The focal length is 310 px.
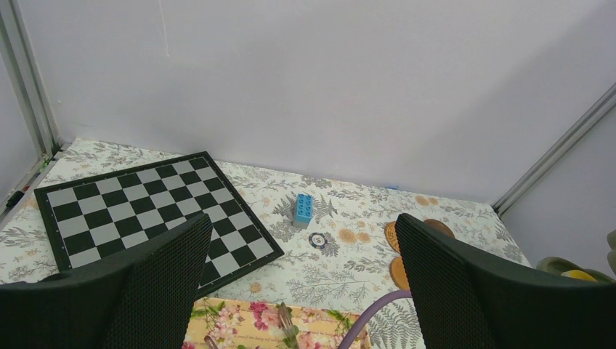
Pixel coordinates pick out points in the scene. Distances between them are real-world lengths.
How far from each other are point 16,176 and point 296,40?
1.921 ft

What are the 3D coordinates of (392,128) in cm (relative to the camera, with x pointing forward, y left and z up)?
(72.7, -19.3, 11.5)

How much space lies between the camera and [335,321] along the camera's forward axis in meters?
0.527

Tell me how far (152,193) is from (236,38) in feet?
1.078

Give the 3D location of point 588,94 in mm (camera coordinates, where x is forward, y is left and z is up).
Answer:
(715, -644, 192)

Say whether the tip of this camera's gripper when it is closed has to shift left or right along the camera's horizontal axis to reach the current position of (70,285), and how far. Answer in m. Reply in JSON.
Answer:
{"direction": "left", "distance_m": 0.045}

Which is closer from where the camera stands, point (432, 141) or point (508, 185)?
point (432, 141)

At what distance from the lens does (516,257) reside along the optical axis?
797mm

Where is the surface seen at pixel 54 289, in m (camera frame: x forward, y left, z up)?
(0.057, 0.047, -0.020)

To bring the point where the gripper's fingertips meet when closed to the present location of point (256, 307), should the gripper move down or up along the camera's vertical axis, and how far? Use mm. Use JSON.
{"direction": "down", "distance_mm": 189}

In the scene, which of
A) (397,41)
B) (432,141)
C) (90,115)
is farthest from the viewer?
(432,141)

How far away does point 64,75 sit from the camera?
571mm

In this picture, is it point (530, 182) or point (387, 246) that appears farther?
point (530, 182)

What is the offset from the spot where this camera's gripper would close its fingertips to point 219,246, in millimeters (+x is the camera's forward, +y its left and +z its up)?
(400, 157, -101)

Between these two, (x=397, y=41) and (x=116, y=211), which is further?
(x=397, y=41)

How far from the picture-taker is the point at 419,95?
0.675 meters

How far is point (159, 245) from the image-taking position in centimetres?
10.0

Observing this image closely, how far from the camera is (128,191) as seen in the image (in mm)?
579

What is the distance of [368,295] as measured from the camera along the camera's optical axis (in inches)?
23.17

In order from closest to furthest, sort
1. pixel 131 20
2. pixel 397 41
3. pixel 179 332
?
pixel 179 332 → pixel 131 20 → pixel 397 41

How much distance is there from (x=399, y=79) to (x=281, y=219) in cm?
38.2

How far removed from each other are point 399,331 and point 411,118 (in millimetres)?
445

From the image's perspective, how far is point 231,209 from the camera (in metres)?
0.621

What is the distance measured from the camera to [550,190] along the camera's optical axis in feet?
2.734

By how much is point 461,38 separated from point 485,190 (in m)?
0.492

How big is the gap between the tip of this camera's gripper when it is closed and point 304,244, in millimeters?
498

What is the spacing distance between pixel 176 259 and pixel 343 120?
0.624 metres
